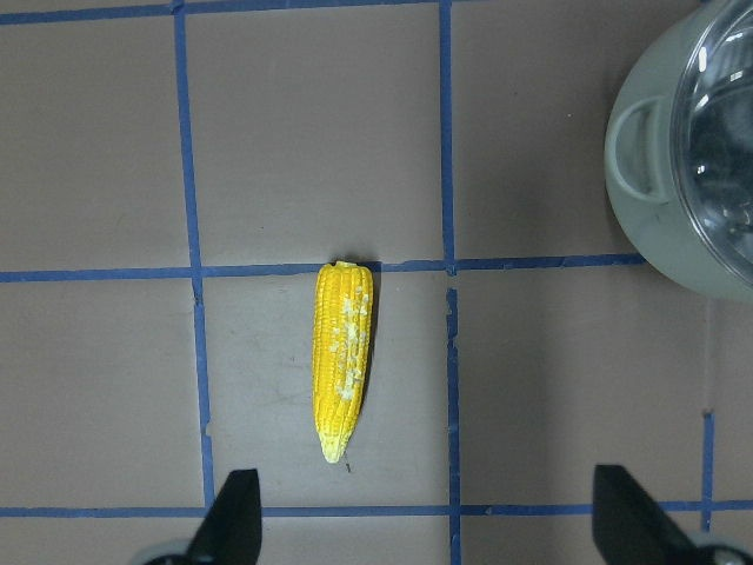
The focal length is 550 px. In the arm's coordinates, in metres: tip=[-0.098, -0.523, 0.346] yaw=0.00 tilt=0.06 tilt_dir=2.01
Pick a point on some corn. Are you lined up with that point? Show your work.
Corn: pixel (340, 353)
Going straight down, the gripper lands at: (406, 325)
Gap right in the picture ≈ -0.057 m
Gap up in the picture ≈ -0.017 m
Picture right, in the arm's axes = (cos(yaw), sin(yaw)) = (cos(0.00), sin(0.00)) = (1.000, 0.000)
Picture up, in the arm's axes = (-sin(yaw), cos(yaw)) = (0.000, 1.000)
Move = gap right × picture right + gap up × picture up = -0.057 × (1.000, 0.000) + (-0.017) × (0.000, 1.000) = (-0.057, -0.017) m
New position = tip + move = (-0.098, -0.523) + (-0.057, -0.017) = (-0.155, -0.540) m
Distance to move = √((-0.057)² + (-0.017)²) = 0.059 m
Lined up (within 0.02 m)? 0.059 ≥ 0.02, so no
